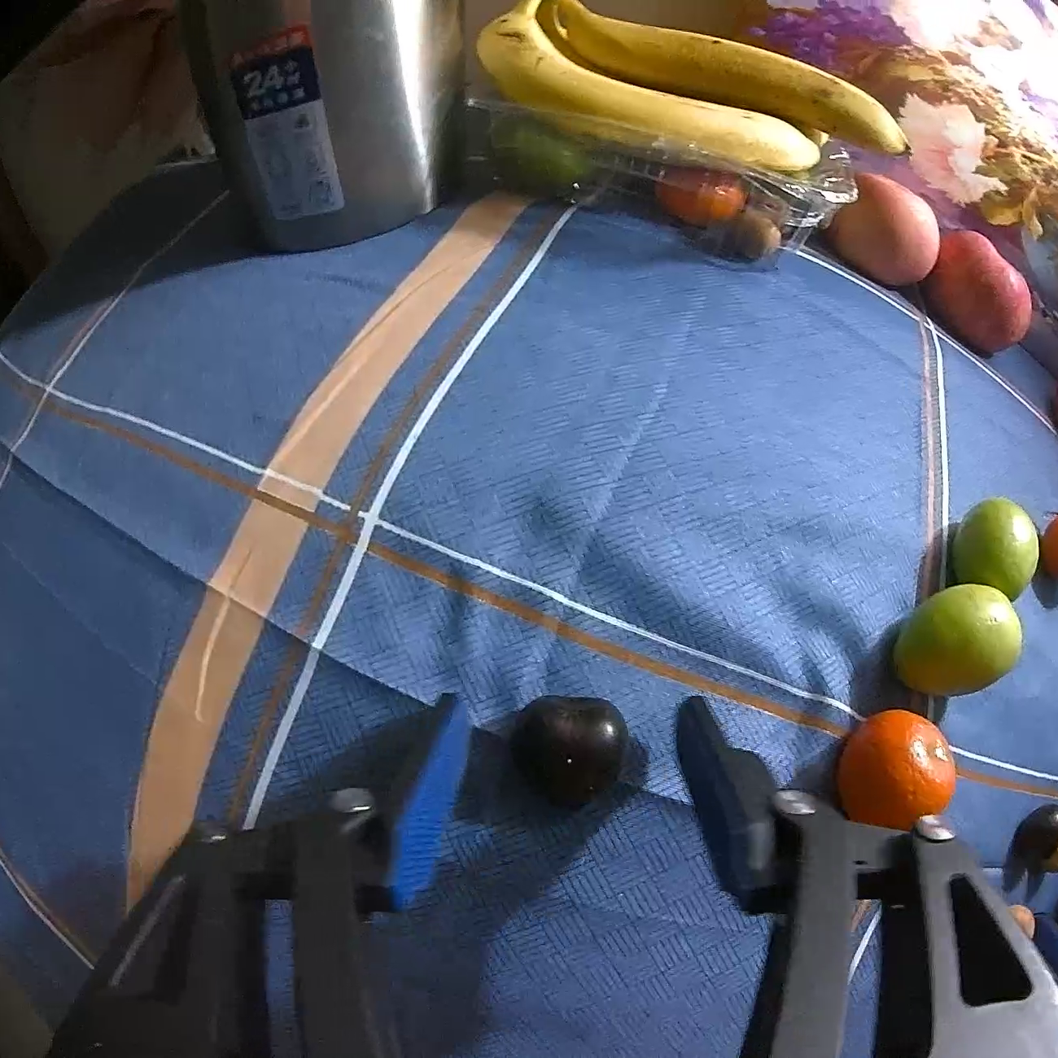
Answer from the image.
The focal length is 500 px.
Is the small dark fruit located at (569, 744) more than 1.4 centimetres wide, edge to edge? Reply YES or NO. YES
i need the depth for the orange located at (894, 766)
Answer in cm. About 10.5 centimetres
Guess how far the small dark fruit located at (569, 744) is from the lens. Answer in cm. About 10.8 centimetres
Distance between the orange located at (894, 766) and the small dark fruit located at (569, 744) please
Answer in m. About 0.088 metres
